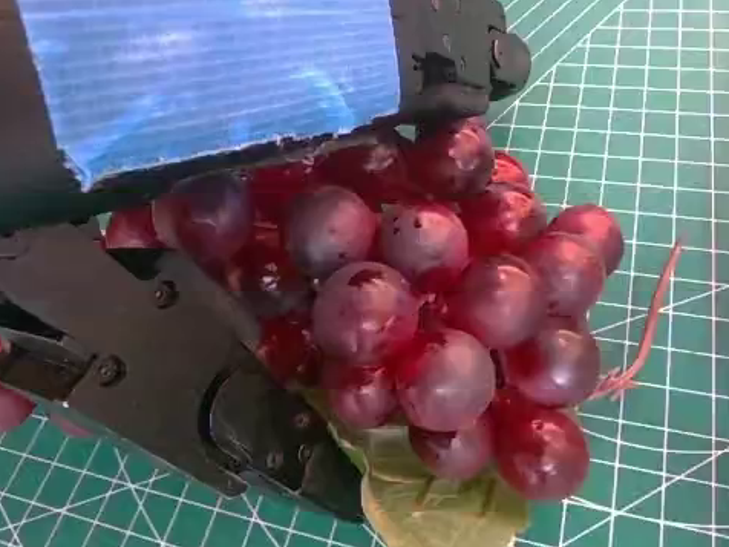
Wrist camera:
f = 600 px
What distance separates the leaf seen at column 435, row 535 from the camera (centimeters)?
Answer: 11.3 cm or so.
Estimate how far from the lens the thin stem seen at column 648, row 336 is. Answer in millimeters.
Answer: Somewhere near 140 mm.
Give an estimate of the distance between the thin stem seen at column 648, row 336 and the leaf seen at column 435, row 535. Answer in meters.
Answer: The distance is about 0.069 m.
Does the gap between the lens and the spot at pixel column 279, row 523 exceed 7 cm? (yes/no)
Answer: yes
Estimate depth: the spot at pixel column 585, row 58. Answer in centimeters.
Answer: About 19.6 cm.
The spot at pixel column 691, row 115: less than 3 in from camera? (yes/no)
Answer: no
